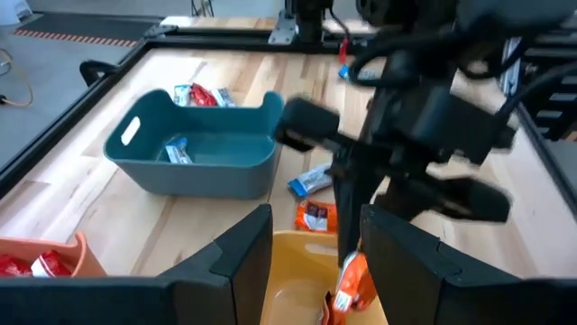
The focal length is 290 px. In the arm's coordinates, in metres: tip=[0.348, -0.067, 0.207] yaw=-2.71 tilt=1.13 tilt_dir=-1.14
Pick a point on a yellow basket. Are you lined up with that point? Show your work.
Yellow basket: pixel (303, 275)
Where the gripper would land if lowered vertically: below the picture
Error right in the picture ≈ 0.002 m
Error up in the picture ≈ 0.063 m
Picture right, in the arm's axes = (cos(yaw), sin(yaw)) = (cos(-2.71), sin(-2.71)) = (-0.908, -0.418)
Picture up, in the arm's axes = (-sin(yaw), cos(yaw)) = (0.418, -0.908)
Move = error right × picture right + error up × picture up = 0.002 × (-0.908, -0.418) + 0.063 × (0.418, -0.908) = (0.025, -0.058) m
New position = tip + move = (0.348, -0.067) + (0.025, -0.058) = (0.373, -0.125) m
Length of the move = √(0.025² + (-0.058)²) = 0.063 m
Lined up (within 0.02 m)? 0.063 ≥ 0.02, so no
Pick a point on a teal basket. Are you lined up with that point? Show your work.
Teal basket: pixel (233, 149)
Where the gripper would land if lowered vertically: below the picture
Error right in the picture ≈ -0.096 m
Error up in the picture ≈ 0.258 m
Picture right, in the arm's axes = (cos(yaw), sin(yaw)) = (cos(-2.71), sin(-2.71)) = (-0.908, -0.418)
Picture up, in the arm's axes = (-sin(yaw), cos(yaw)) = (0.418, -0.908)
Move = error right × picture right + error up × picture up = -0.096 × (-0.908, -0.418) + 0.258 × (0.418, -0.908) = (0.195, -0.194) m
New position = tip + move = (0.348, -0.067) + (0.195, -0.194) = (0.543, -0.261) m
Length of the move = √(0.195² + (-0.194)²) = 0.275 m
Lined up (within 0.02 m)? 0.275 ≥ 0.02, so no
